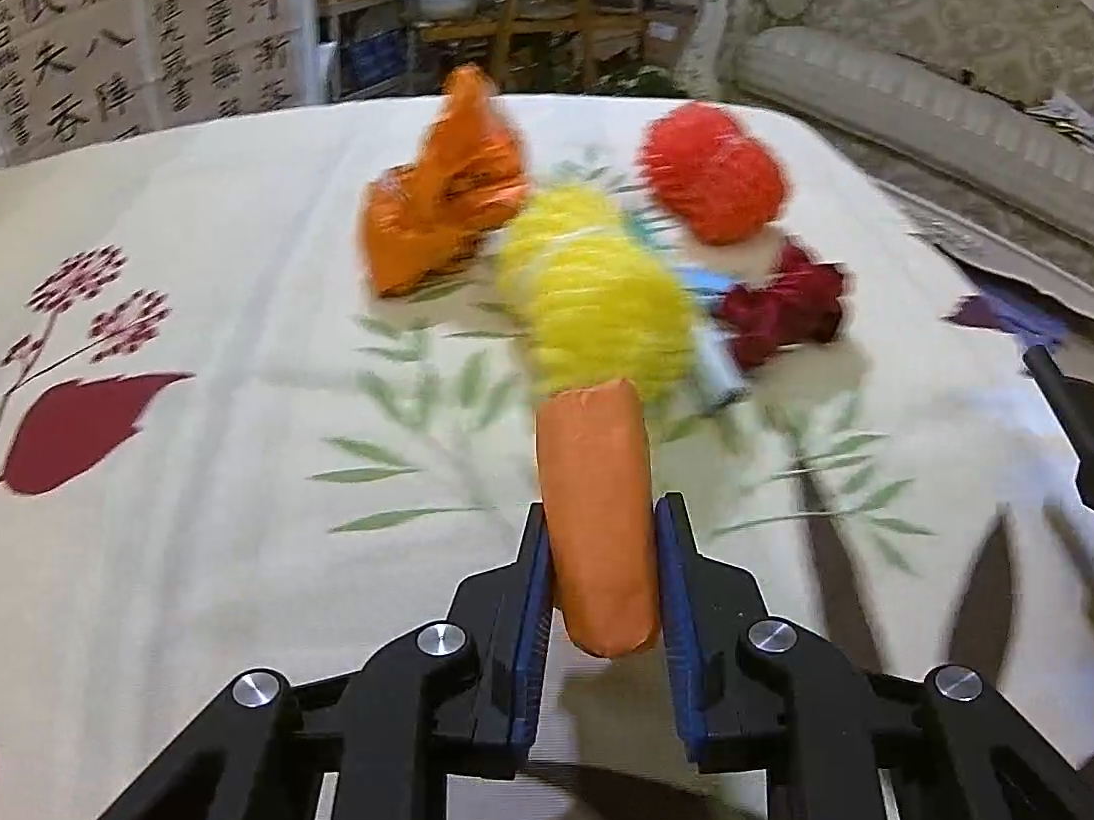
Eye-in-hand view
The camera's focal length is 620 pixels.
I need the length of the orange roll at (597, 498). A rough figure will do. 5 cm
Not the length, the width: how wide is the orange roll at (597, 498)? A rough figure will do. 2 cm
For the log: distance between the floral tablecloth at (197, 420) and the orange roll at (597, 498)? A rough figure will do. 14 cm
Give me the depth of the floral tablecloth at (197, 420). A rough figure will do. 17 cm
